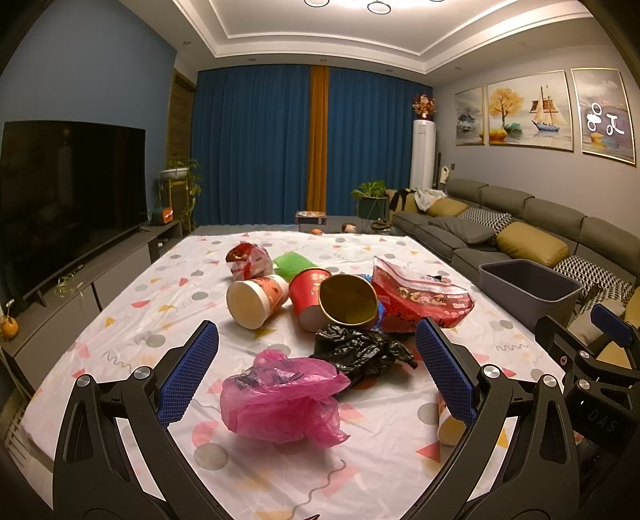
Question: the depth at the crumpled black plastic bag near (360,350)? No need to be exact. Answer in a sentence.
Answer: It's about 24 centimeters away.

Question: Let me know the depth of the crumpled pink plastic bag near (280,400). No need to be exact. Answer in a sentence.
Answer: The camera is 15 centimeters from the crumpled pink plastic bag near (280,400).

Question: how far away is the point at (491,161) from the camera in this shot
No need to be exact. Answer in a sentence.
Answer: The depth is 214 centimeters.

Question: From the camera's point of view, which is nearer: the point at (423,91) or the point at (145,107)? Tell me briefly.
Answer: Going with the point at (145,107).

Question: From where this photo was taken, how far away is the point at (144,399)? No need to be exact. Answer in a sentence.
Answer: That's 5 centimeters.

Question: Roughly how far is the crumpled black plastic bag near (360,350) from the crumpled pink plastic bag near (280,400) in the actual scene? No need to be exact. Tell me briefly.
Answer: roughly 12 centimeters

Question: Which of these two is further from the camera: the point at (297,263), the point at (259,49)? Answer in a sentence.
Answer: The point at (259,49) is the more distant one.

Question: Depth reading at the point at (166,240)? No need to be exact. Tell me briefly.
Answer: 192 centimeters.

